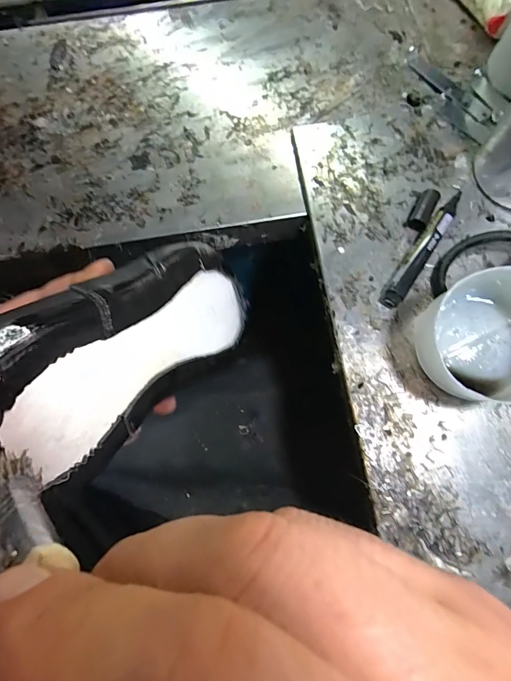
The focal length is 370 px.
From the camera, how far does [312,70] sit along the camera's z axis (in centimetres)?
40.4

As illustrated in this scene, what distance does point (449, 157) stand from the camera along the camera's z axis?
1.184ft

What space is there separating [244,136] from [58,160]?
0.19 metres

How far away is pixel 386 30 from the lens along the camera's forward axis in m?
0.42

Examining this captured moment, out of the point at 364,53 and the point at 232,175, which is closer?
the point at 232,175

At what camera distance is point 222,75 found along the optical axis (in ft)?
1.33

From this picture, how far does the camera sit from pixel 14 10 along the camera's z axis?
1.754 ft

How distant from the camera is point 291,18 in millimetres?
428

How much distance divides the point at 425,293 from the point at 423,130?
0.565 ft

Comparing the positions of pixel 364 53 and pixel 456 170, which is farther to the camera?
pixel 364 53

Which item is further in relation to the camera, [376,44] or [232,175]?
[376,44]

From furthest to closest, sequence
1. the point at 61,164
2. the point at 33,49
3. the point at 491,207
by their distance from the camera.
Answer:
the point at 33,49
the point at 61,164
the point at 491,207

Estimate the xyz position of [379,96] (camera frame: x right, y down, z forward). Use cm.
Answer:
(13.0, -25.6, 39.2)

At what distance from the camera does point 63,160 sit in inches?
15.12

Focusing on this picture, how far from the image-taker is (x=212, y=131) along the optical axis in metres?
0.39

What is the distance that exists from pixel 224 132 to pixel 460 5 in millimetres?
305

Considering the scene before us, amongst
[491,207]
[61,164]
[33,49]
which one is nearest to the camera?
[491,207]

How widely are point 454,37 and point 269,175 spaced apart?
0.27 m

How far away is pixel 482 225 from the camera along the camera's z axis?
342 mm

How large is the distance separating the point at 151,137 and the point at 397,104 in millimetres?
255

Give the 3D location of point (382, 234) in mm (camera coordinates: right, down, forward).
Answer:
(117, -98, 343)

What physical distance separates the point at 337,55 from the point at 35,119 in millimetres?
332

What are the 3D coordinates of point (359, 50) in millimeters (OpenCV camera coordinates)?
(114, -319, 412)
